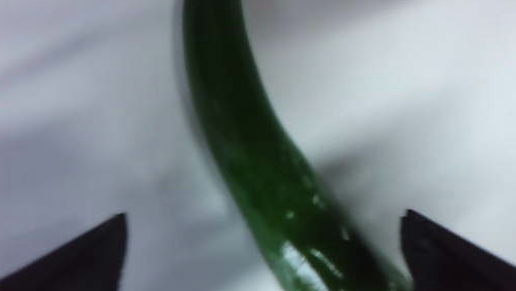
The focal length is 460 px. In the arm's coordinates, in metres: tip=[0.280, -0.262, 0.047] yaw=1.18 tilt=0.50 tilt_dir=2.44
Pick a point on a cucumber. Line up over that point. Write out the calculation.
Cucumber: pixel (279, 194)
Going straight down, the gripper lands at: (265, 227)
Offset right in the picture: about 0.003 m
Offset up in the picture: about 0.010 m
Picture right, in the arm's axes = (cos(yaw), sin(yaw)) = (cos(1.18), sin(1.18)) = (0.381, 0.925)
Picture up, in the arm's axes = (-sin(yaw), cos(yaw)) = (-0.925, 0.381)
Move = offset right * picture right + offset up * picture up = 0.003 * (0.381, 0.925) + 0.010 * (-0.925, 0.381) = (-0.008, 0.007) m
Goal = tip + move = (0.280, -0.262) + (-0.008, 0.007) = (0.272, -0.255) m
Distance to move = sqrt((-0.008)^2 + 0.007^2) = 0.011 m
Lined up before moving (within 0.02 m)? 0.011 < 0.02, so yes
